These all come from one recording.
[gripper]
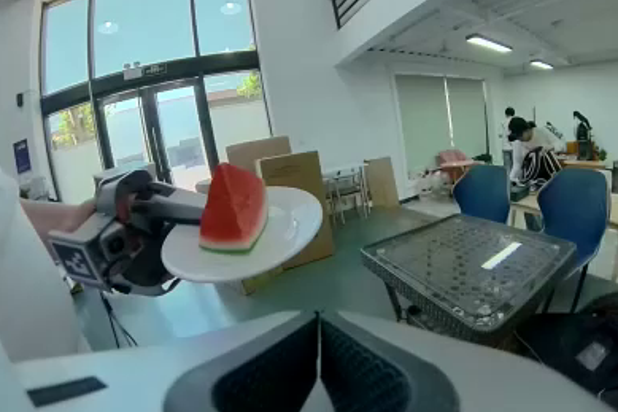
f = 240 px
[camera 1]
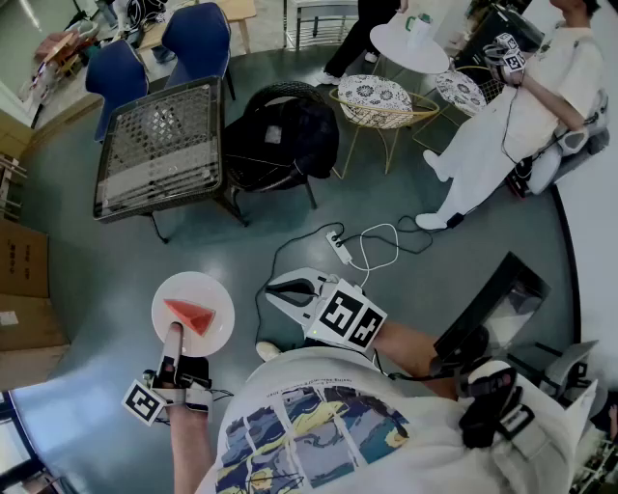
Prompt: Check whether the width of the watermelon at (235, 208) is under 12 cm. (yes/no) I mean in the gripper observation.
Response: Yes

